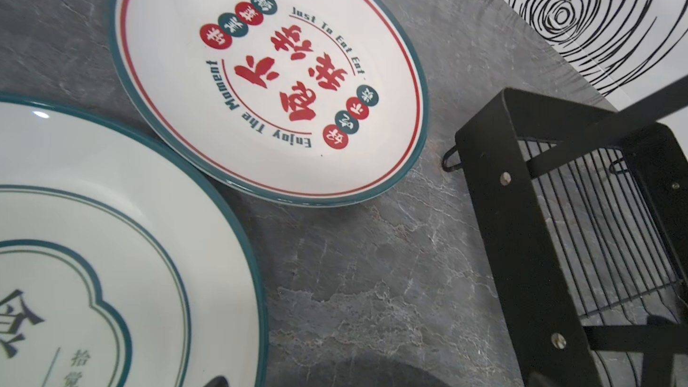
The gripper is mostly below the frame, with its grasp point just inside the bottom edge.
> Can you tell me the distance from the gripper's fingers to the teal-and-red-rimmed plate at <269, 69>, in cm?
20.1cm
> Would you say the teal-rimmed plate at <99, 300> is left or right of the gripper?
left
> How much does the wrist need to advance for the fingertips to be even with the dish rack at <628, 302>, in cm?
18.7cm
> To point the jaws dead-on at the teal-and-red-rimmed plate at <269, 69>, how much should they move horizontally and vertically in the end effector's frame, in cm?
left: 7.8cm / up: 6.8cm
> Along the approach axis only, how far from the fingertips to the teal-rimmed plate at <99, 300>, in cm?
4.4cm
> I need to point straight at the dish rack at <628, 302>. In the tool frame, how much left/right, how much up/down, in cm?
right: 25.4cm / down: 14.2cm
